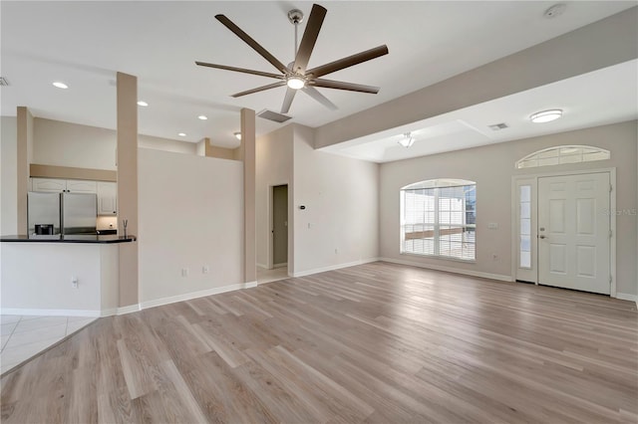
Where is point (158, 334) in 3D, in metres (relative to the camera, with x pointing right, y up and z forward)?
(-1.87, -1.43, 2.98)

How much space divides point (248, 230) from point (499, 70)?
4.60m

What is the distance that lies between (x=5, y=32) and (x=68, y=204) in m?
3.67

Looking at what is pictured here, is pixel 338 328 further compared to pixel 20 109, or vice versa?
pixel 20 109

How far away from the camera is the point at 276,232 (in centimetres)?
671

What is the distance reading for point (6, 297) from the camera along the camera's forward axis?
3488mm

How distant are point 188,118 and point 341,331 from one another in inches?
205

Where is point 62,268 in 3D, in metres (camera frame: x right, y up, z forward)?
(-3.52, -0.77, 3.51)

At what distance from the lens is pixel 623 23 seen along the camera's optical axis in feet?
8.20

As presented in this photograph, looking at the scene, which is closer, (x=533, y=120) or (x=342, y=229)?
(x=533, y=120)

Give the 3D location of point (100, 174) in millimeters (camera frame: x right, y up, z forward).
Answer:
(-5045, 862, 5902)

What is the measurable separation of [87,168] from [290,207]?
15.4 ft

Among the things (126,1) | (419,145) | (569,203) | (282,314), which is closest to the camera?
(126,1)

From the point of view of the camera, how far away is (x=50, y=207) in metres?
5.14

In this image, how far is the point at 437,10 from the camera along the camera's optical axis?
2523 mm

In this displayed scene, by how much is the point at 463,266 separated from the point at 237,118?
20.1 feet

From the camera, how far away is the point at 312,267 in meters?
6.00

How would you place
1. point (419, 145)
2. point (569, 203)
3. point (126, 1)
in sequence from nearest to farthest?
1. point (126, 1)
2. point (569, 203)
3. point (419, 145)

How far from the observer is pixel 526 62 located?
3070 millimetres

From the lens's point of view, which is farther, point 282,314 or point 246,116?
point 246,116

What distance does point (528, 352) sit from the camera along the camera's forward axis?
2576 millimetres

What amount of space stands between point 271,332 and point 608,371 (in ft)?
10.5

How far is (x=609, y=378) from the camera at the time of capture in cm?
217
